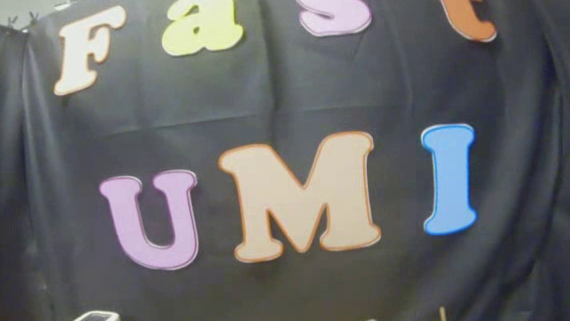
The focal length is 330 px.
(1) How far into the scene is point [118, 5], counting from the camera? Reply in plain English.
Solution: Point [118, 5] has a depth from the camera of 0.772 metres.
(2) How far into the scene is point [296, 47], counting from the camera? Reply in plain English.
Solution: Point [296, 47] has a depth from the camera of 0.759 metres.
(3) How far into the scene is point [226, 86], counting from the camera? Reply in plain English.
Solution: Point [226, 86] has a depth from the camera of 0.765 metres.
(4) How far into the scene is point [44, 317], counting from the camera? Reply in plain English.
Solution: Point [44, 317] has a depth from the camera of 0.711 metres.
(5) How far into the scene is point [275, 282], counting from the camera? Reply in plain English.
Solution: Point [275, 282] has a depth from the camera of 0.770 metres.
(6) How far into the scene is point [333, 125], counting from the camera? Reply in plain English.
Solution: Point [333, 125] has a depth from the camera of 0.760 metres.
